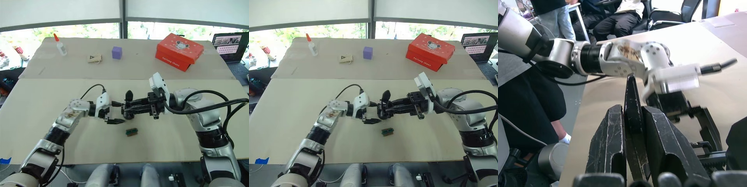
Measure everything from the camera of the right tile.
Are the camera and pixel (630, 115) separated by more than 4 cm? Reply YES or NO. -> YES
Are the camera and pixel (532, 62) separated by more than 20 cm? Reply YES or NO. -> YES
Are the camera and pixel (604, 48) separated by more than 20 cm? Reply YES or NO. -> YES
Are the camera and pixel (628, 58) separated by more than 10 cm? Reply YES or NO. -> YES
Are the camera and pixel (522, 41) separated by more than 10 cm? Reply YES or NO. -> YES
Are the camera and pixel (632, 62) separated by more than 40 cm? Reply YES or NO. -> NO
